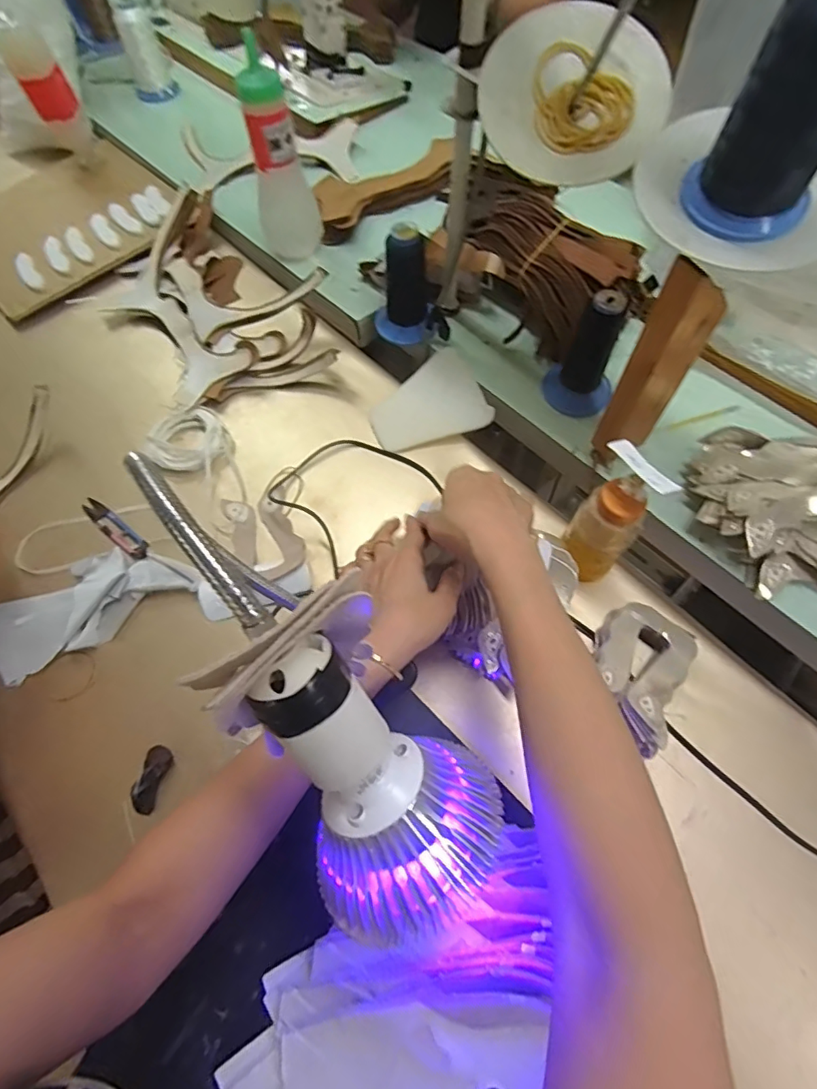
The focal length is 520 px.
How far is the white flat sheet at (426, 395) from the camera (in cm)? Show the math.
Edge pixels: (377, 442), (475, 380)
Actual size ≈ 12.4 cm
Size in the image = √((475 - 377)² + (442 - 380)²) = 116 px
Distance = focal length × actual size / size in the image = 520 × 12.4 / 116 = 55.6 cm
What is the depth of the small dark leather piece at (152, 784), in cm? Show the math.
Edge pixels: (165, 746), (136, 813)
Actual size ≈ 5.9 cm
Size in the image = √((165 - 136)² + (813 - 746)²) = 73 px
Distance = focal length × actual size / size in the image = 520 × 5.9 / 73 = 42.0 cm
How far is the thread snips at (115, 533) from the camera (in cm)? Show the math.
Edge pixels: (86, 501), (145, 557)
Actual size ≈ 8.3 cm
Size in the image = √((145 - 86)² + (557 - 501)²) = 81 px
Distance = focal length × actual size / size in the image = 520 × 8.3 / 81 = 53.3 cm
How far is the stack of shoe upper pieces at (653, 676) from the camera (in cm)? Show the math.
Edge pixels: (646, 605), (646, 760)
Actual size ≈ 12.4 cm
Size in the image = 760 - 605 = 155 px
Distance = focal length × actual size / size in the image = 520 × 12.4 / 155 = 41.6 cm
